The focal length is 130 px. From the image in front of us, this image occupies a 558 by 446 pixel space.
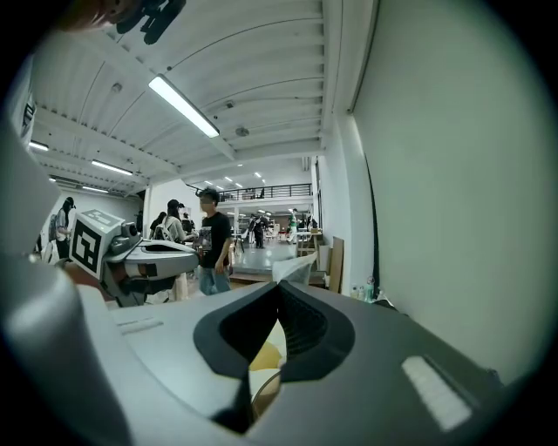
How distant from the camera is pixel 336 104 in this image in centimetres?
127.6

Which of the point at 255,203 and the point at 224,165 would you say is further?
the point at 255,203

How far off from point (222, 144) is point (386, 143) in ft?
8.522

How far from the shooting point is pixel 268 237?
14.499 ft

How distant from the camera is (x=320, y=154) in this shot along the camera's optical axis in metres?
2.531

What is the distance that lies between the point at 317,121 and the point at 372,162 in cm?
135.1

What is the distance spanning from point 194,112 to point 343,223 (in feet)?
7.519

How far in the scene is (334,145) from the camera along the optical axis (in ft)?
5.390

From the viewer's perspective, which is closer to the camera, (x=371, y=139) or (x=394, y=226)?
(x=394, y=226)

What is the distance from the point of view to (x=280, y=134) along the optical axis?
225.1cm

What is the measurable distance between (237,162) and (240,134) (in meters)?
1.135

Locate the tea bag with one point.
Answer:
(296, 268)

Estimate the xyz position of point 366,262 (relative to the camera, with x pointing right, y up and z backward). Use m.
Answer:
(0.881, -0.464, -1.145)

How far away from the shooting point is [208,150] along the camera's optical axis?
8.481ft

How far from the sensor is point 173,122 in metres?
1.541

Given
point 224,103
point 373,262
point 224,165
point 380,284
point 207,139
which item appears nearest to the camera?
point 380,284

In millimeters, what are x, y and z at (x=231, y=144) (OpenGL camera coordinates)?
(-981, 1502, -2446)

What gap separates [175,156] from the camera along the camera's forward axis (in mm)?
2563
